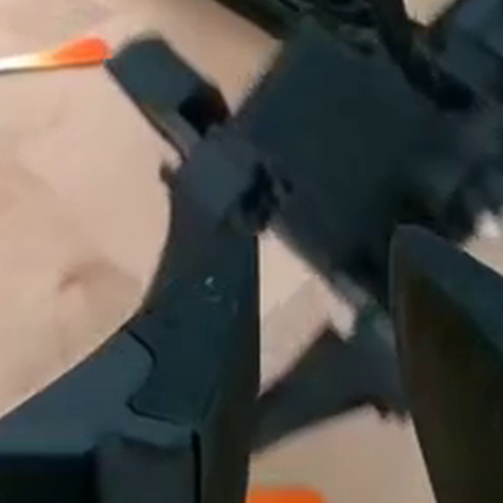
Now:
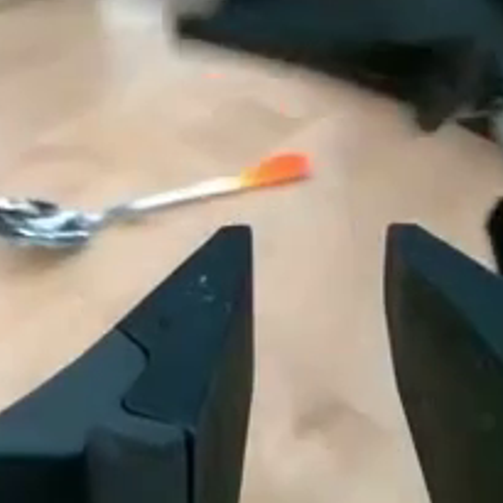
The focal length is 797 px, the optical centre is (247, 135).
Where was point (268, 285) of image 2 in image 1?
[54, 156]
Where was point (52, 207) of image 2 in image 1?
out of view
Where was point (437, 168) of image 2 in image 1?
[235, 66]
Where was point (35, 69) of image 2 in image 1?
out of view
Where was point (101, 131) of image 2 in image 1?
out of view
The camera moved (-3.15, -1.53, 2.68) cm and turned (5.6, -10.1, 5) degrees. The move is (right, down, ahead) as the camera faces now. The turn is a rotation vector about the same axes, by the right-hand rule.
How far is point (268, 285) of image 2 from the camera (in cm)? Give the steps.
In image 1: (54, 156)
Lens distortion: small
With the camera's turn undone = (54, 156) rotated by (-5.6, 10.1, -5) degrees = (203, 243)
Shift in x = 203 - 268 = -65 px
Pixels from centre = 203 - 247 = -44 px
Depth = (focal length * move right - pixels from centre * move ahead) / shift = (797 * (-3.15) - (-44) * 2.68) / (-65) = (-2510.55 - (-117.92)) / (-65) = -2392.63 / (-65) = 36.8 cm
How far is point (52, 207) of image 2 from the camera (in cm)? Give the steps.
In image 1: out of view, so can't triangulate
Estimated depth ≈ 37.4 cm
